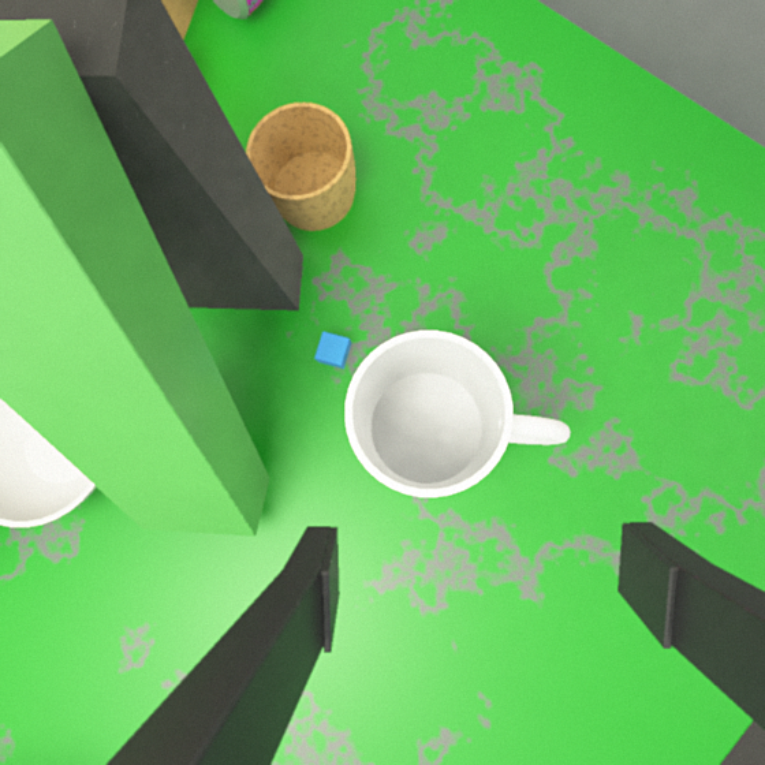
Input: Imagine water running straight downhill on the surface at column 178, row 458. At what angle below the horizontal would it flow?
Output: 62 deg
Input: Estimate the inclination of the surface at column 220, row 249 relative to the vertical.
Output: 0 deg
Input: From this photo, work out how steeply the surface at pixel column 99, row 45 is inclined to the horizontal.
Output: 0 deg
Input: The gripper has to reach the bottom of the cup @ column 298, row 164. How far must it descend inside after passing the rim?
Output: 43 millimeters
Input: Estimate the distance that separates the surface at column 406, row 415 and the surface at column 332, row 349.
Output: 66 millimeters
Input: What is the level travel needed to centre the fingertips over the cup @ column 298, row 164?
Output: 233 millimeters
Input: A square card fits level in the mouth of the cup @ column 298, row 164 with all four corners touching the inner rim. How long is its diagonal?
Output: 61 millimeters
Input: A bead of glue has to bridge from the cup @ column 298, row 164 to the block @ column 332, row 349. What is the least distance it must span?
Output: 76 millimeters
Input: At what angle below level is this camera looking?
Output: 79 deg
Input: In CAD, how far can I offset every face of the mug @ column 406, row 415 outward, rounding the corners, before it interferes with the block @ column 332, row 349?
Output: 29 millimeters
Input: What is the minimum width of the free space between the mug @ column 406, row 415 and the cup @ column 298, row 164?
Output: 115 millimeters
